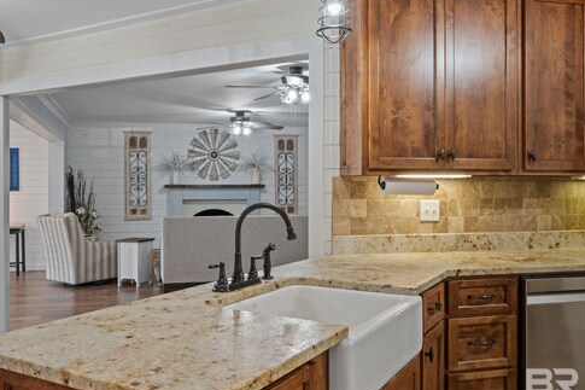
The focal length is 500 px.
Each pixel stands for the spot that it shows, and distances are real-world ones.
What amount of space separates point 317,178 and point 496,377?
1.32 m

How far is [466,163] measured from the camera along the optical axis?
2.68 meters

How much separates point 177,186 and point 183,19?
208 inches

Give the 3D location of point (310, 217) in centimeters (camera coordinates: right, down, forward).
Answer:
(10, 13, 289)

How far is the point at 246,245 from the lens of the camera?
551 cm

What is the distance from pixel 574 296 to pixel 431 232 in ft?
2.61

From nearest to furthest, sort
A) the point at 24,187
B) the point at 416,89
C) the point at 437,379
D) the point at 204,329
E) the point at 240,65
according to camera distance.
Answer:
the point at 204,329, the point at 437,379, the point at 416,89, the point at 240,65, the point at 24,187

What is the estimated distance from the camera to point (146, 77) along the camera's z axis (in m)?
3.46

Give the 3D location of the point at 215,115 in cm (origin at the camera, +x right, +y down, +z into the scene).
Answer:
(-119, -122, 762)

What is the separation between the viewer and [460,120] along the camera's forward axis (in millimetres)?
2680

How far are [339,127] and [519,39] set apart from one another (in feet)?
3.47

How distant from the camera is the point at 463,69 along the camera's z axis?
8.83 feet

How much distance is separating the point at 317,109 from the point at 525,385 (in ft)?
5.63

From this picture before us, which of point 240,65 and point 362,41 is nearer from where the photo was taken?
point 362,41

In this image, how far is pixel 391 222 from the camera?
2.94m

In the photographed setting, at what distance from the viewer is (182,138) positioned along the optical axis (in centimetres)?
841

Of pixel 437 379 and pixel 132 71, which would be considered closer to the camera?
pixel 437 379

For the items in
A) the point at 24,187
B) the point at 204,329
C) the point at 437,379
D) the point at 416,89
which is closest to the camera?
the point at 204,329

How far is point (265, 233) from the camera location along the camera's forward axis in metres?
5.61

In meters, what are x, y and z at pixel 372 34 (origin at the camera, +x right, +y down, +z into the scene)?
(0.40, -0.81, 2.56)

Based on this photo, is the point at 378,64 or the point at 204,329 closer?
the point at 204,329

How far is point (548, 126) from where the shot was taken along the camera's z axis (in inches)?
111

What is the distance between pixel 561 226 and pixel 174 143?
644cm
